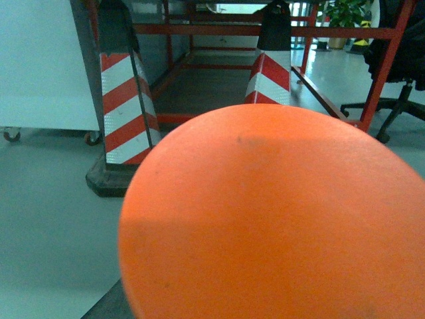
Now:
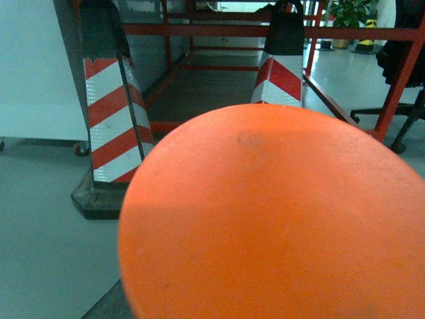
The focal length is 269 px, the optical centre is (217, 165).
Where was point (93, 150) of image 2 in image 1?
[106, 135]
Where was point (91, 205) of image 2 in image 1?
[104, 183]
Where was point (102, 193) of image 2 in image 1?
[114, 174]
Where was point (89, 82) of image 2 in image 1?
[105, 74]
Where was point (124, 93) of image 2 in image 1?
[134, 84]
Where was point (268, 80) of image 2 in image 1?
[260, 72]
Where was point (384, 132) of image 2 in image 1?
[368, 123]
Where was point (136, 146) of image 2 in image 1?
[144, 131]
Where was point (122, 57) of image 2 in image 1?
[133, 52]
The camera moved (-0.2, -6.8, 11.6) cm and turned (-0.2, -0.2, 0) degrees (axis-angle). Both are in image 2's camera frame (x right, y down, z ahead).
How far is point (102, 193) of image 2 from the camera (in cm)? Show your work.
Same point in image 1: (114, 174)
Lens distortion: small
Corrected for the turn = (114, 174) rotated by (0.2, 0.2, 0) degrees = (115, 173)
Shift in y = 173 - 193 = -20 px
Pixels from centre = 173 - 165 = 8 px
Depth = (focal length * move down - pixels from centre * move ahead) / shift = (269 * (-6.8) - 8 * 11.6) / (-20) = (-1829.2 - 92.8) / (-20) = -1922 / (-20) = 96.1 cm
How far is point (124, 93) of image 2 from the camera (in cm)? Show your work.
Same point in image 1: (134, 84)
Lens distortion: small
Corrected for the turn = (134, 84) rotated by (0.2, 0.2, 0) degrees = (135, 83)
Shift in x = 135 - 124 = 11 px
Pixels from centre = 135 - 217 = -82 px
Depth = (focal length * move right - pixels from centre * move ahead) / shift = (269 * (-0.2) - (-82) * 11.6) / 11 = (-53.8 - (-951.2)) / 11 = 897.4 / 11 = 81.6 cm
